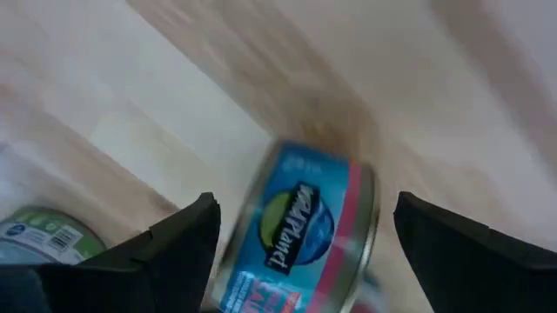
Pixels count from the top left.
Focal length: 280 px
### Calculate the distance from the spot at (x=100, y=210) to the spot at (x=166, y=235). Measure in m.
around 0.154 m

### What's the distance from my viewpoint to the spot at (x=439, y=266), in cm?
around 8.0 cm

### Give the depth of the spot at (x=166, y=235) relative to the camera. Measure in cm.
around 7.1 cm

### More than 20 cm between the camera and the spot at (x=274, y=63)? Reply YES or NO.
NO

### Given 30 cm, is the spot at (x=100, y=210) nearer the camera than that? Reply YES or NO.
YES

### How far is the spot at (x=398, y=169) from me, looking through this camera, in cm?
around 14.4 cm

